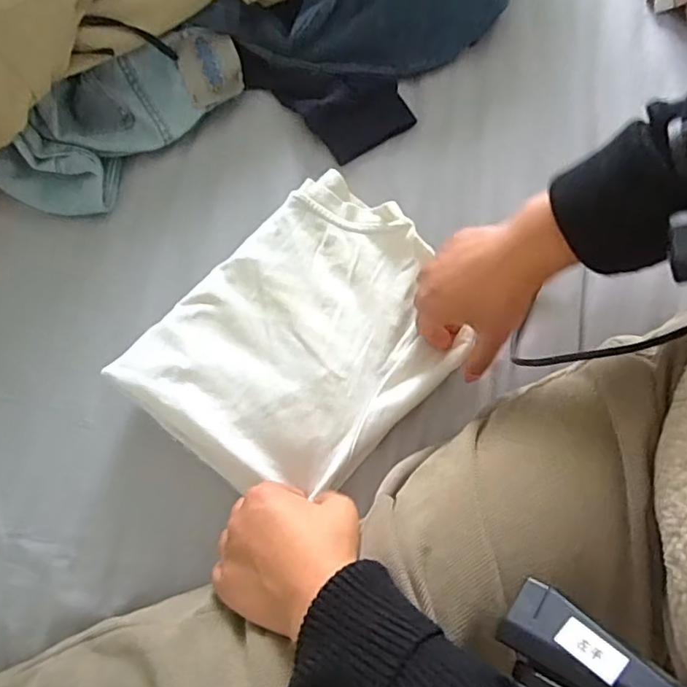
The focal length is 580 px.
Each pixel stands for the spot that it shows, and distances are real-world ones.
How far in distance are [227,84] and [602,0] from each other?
1.307 ft

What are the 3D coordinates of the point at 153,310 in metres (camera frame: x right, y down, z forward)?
(-0.182, -0.032, 0.551)

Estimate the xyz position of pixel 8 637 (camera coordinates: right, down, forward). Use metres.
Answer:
(-0.246, 0.216, 0.416)

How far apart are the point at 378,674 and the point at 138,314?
40.3 cm

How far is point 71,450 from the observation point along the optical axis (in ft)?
1.562

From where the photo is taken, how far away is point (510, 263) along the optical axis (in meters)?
0.377

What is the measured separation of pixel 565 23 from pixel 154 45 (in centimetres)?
41.3

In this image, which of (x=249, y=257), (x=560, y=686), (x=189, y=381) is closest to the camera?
(x=560, y=686)

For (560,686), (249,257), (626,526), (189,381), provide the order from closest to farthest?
(560,686)
(626,526)
(189,381)
(249,257)

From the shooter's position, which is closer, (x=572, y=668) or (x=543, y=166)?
(x=572, y=668)

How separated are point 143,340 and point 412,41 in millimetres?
404

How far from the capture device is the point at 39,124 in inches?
21.51

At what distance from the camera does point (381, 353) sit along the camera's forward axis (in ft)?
1.540

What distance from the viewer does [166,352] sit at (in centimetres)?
45.3

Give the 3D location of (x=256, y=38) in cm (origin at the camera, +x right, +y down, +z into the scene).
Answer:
(-8.9, -31.0, 59.4)

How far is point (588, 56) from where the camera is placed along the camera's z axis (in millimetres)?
595

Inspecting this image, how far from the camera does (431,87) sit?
23.42 inches

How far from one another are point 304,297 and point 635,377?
25.6 centimetres

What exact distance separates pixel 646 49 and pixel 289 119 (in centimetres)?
36.8

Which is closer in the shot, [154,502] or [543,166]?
[154,502]

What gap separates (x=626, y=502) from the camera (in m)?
0.326

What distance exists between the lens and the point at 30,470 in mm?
459

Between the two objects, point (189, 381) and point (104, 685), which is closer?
point (104, 685)
